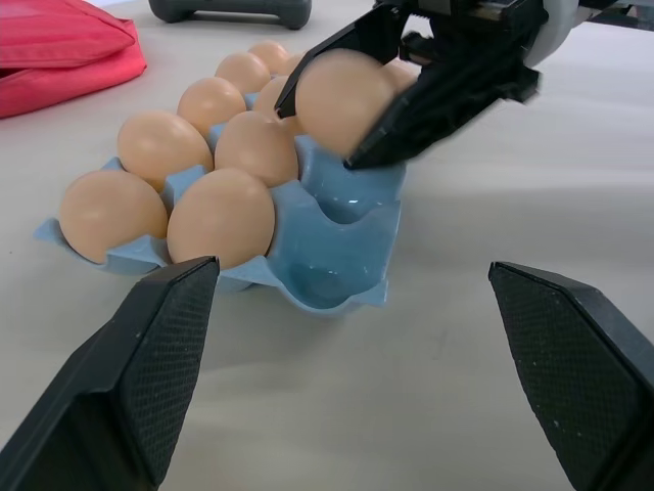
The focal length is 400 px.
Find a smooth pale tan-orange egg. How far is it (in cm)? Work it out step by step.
Location: (109, 209)
Edges: (63, 231), (156, 193)
Size in pixels = √((156 - 63)² + (231 - 193)²) = 100 px
Real size ≈ 3.6 cm
Distance from the camera = focal length · real size / size in pixels = 400 · 3.6 / 100 = 14.4 cm
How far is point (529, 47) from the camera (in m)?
0.160
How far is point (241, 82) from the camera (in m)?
0.250
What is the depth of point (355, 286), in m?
0.162
